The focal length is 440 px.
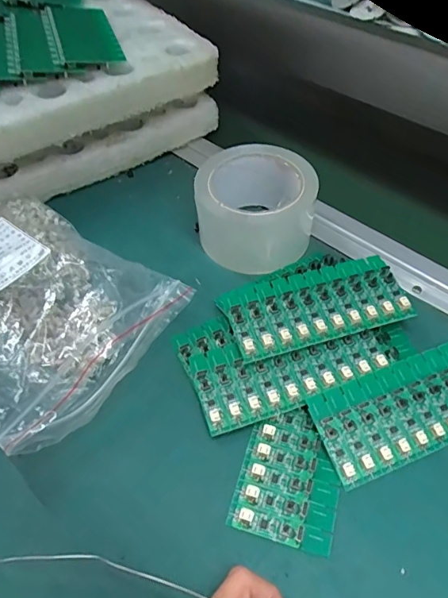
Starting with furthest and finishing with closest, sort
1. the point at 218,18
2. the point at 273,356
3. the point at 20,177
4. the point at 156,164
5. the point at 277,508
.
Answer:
1. the point at 218,18
2. the point at 156,164
3. the point at 20,177
4. the point at 273,356
5. the point at 277,508

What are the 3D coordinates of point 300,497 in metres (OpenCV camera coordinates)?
(0.048, 0.125, 0.275)

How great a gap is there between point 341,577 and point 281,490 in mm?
57

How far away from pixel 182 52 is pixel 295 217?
9.55 inches

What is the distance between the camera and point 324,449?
289 millimetres

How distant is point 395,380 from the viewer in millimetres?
313

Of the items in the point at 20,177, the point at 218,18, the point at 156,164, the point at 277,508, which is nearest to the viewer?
the point at 277,508

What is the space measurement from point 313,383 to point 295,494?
7.5cm

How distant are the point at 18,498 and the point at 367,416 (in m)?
0.233

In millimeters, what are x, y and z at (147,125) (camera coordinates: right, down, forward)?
(-85, -193, 502)

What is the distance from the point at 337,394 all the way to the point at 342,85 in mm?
440

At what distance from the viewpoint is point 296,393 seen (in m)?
0.307

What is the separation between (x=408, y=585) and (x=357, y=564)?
2.9cm

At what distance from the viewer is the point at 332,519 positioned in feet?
0.874

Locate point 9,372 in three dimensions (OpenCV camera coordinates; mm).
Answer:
(-164, 56, 341)

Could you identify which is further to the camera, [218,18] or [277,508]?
[218,18]

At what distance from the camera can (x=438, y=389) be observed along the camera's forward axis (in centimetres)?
31.0

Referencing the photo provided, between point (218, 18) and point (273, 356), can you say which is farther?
point (218, 18)

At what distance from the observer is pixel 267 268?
40.1 cm

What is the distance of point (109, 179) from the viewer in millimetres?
495

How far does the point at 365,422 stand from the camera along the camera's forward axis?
0.297 meters

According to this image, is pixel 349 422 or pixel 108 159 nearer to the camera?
pixel 349 422

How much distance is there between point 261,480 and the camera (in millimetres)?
281
